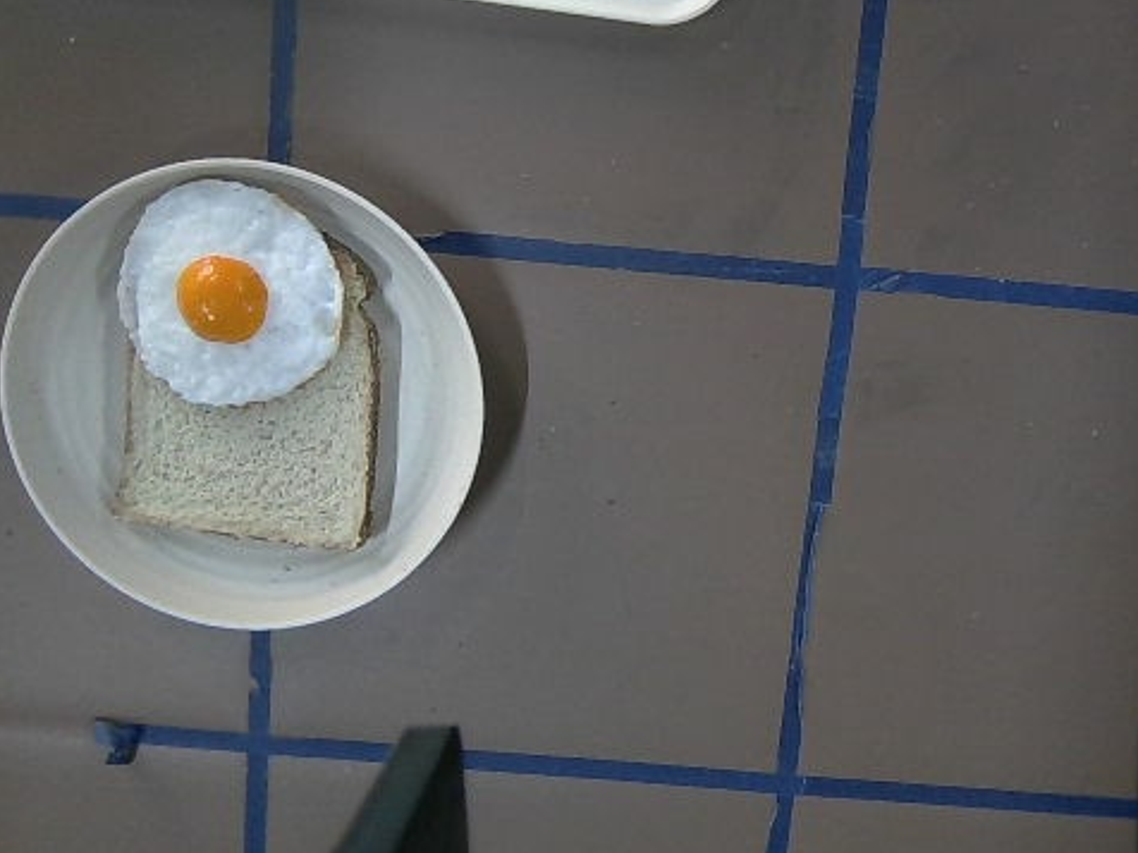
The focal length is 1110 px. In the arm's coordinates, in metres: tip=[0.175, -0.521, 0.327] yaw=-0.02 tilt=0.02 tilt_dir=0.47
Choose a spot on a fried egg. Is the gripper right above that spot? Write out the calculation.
Fried egg: pixel (225, 278)
Going straight down, the gripper lands at: (727, 401)
Offset right in the image ≈ -0.199 m
Offset up in the image ≈ 0.060 m
Image right, in the arm's axes = (cos(yaw), sin(yaw)) = (cos(-0.02), sin(-0.02)) = (1.000, -0.020)
Image up, in the arm's axes = (-sin(yaw), cos(yaw)) = (0.020, 1.000)
Move = offset right × image right + offset up × image up = -0.199 × (1.000, -0.020) + 0.060 × (0.020, 1.000) = (-0.198, 0.064) m
Goal = tip + move = (0.175, -0.521) + (-0.198, 0.064) = (-0.023, -0.457) m
Length of the move = √((-0.198)² + 0.064²) = 0.208 m
Lined up (within 0.02 m)? 0.208 ≥ 0.02, so no
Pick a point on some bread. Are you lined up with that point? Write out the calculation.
Bread: pixel (280, 469)
Going straight down, the gripper lands at: (727, 401)
Offset right in the image ≈ -0.189 m
Offset up in the image ≈ -0.022 m
Image right, in the arm's axes = (cos(yaw), sin(yaw)) = (cos(-0.02), sin(-0.02)) = (1.000, -0.020)
Image up, in the arm's axes = (-sin(yaw), cos(yaw)) = (0.020, 1.000)
Move = offset right × image right + offset up × image up = -0.189 × (1.000, -0.020) + (-0.022) × (0.020, 1.000) = (-0.189, -0.018) m
Goal = tip + move = (0.175, -0.521) + (-0.189, -0.018) = (-0.014, -0.539) m
Length of the move = √((-0.189)² + (-0.018)²) = 0.190 m
Lined up (within 0.02 m)? 0.190 ≥ 0.02, so no
